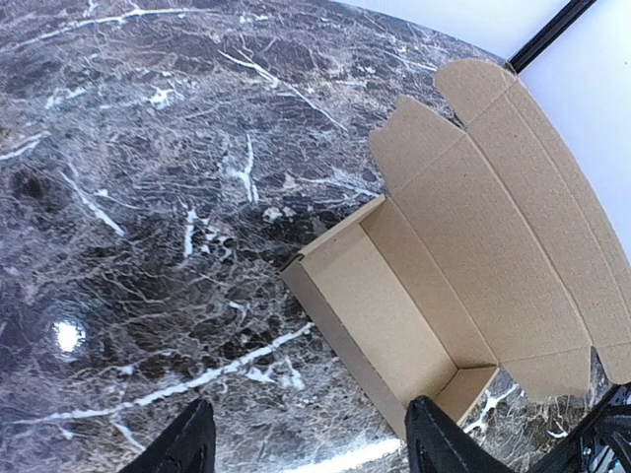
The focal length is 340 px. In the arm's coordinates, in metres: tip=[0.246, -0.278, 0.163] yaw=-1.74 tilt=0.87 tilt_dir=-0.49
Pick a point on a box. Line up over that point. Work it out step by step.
Box: pixel (489, 263)
Where the gripper would land: (241, 390)
Gap right in the picture ≈ 0.150 m
Gap up in the picture ≈ 0.078 m
Picture right, in the arm's axes = (cos(yaw), sin(yaw)) = (cos(-1.74), sin(-1.74)) = (-0.168, -0.986)
Picture up, in the arm's axes = (-sin(yaw), cos(yaw)) = (0.986, -0.168)
Move = gap right · picture right + gap up · picture up = 0.150 · (-0.168, -0.986) + 0.078 · (0.986, -0.168) = (0.052, -0.161) m
New position = tip + move = (0.246, -0.278) + (0.052, -0.161) = (0.298, -0.439) m
Length of the move = √(0.052² + (-0.161)²) = 0.169 m
Already lined up (within 0.02 m)? 0.169 ≥ 0.02, so no
